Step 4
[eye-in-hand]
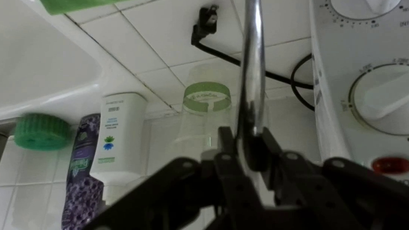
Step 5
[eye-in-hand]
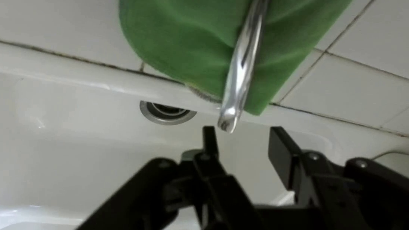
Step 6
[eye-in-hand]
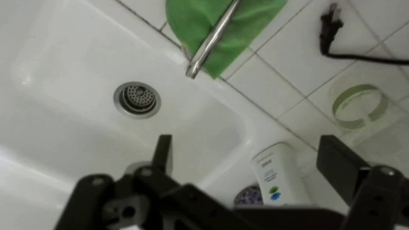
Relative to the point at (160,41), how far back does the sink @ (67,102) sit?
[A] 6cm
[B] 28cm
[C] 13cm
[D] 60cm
[B] 28cm

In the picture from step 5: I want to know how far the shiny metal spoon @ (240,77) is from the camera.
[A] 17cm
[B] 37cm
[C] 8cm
[A] 17cm

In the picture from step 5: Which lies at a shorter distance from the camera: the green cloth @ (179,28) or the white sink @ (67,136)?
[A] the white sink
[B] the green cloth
[B] the green cloth

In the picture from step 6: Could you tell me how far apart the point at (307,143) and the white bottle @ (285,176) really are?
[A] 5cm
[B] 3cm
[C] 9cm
[C] 9cm

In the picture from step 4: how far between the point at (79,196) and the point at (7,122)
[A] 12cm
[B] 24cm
[B] 24cm

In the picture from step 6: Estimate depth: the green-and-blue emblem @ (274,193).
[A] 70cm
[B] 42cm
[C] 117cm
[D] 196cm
[B] 42cm

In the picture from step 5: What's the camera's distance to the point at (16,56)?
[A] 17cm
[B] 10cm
[A] 17cm

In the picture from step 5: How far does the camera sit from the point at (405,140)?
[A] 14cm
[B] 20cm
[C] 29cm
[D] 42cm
[C] 29cm

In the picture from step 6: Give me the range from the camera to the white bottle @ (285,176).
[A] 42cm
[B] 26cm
[A] 42cm

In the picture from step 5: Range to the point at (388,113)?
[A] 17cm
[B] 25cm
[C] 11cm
[B] 25cm

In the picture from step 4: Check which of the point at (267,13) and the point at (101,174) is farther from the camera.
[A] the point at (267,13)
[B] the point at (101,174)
[B] the point at (101,174)

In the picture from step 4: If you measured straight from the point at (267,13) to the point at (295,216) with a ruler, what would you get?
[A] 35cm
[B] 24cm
[B] 24cm

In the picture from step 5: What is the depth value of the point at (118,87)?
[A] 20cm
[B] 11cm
[A] 20cm

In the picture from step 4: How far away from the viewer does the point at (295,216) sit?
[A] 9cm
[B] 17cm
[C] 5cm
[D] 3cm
[A] 9cm

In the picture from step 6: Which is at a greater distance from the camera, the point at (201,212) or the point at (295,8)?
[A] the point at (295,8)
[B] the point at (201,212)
[A] the point at (295,8)

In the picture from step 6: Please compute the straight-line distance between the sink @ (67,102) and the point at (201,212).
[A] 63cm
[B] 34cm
[A] 63cm

